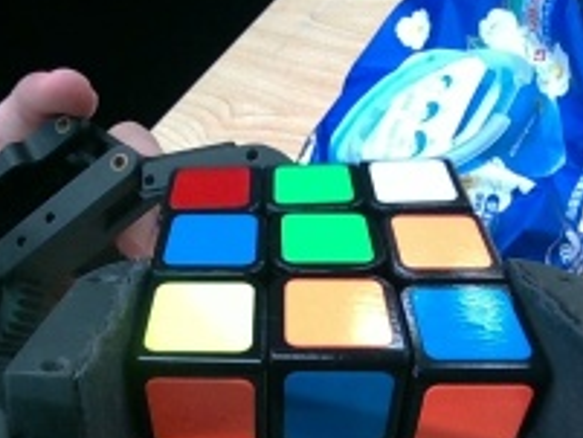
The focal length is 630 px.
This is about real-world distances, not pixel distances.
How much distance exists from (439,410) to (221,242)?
40 mm

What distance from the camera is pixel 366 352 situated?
0.08 metres

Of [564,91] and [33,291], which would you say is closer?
[33,291]

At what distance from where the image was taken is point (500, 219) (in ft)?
0.82

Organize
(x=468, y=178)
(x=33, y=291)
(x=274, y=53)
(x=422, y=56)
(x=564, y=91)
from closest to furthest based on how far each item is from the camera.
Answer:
1. (x=33, y=291)
2. (x=468, y=178)
3. (x=564, y=91)
4. (x=422, y=56)
5. (x=274, y=53)

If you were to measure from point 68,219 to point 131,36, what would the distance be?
3.172ft

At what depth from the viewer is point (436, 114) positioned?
28.4cm

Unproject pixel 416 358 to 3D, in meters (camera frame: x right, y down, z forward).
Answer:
(0.016, 0.018, 0.081)

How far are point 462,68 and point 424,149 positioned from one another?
4.9 cm

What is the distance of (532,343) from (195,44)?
1117 mm

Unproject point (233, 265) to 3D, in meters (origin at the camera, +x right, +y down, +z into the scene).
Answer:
(-0.009, 0.007, 0.093)

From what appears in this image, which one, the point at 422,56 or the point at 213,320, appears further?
the point at 422,56

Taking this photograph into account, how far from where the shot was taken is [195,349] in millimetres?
79

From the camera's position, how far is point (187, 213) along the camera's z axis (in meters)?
0.11

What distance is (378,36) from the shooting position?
0.36 metres

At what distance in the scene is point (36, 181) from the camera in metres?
0.18

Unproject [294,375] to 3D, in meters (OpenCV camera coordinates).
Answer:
(0.000, 0.020, 0.079)

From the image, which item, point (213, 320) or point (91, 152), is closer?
point (213, 320)

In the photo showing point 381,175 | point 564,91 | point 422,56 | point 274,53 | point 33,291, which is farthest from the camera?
point 274,53

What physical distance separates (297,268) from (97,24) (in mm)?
1028

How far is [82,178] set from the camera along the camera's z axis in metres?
0.17

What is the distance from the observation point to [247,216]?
0.343 ft
